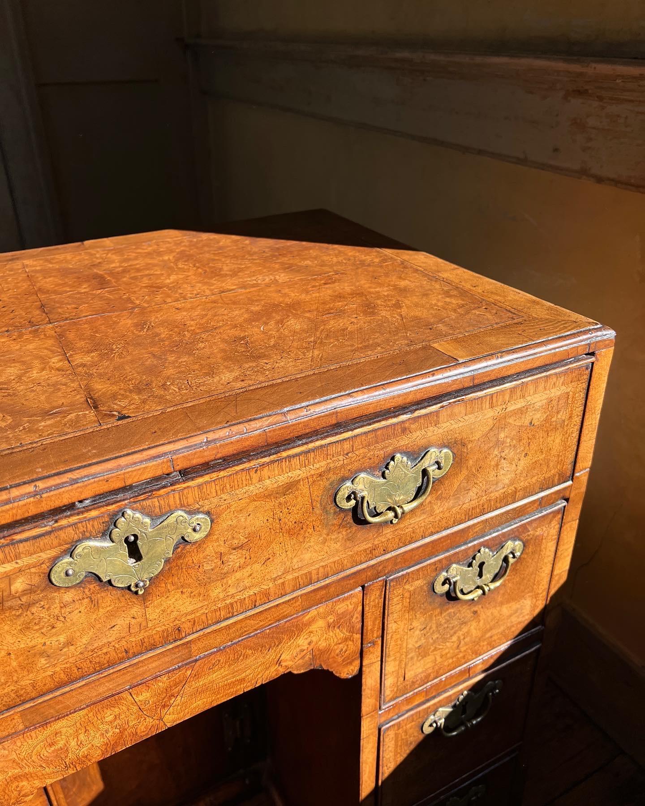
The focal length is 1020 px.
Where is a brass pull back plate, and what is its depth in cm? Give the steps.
Position in the image: (130, 550)
Edge pixels: (51, 580), (209, 520)
Size in the image = √((209 − 51)² + (580 − 520)²) = 169 px
Physical size ≈ 9.0 cm
Depth = focal length × physical size ÷ size in the image = 1020 × 9.0 ÷ 169 = 54.3 cm
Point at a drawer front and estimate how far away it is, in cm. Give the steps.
Position in the image: (479, 607)
Edge pixels: (383, 673), (562, 510)
Size in the image = √((562 − 383)² + (673 − 510)²) = 242 px
Physical size ≈ 16.8 cm
Depth = focal length × physical size ÷ size in the image = 1020 × 16.8 ÷ 242 = 70.8 cm
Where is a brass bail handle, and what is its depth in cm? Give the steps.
Position in the image: (394, 487)
Edge pixels: (341, 508), (453, 458)
Size in the image = √((453 − 341)² + (508 − 458)²) = 123 px
Physical size ≈ 7.5 cm
Depth = focal length × physical size ÷ size in the image = 1020 × 7.5 ÷ 123 = 62.2 cm
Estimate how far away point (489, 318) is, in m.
0.683
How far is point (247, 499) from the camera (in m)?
0.574
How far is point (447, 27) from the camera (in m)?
0.925
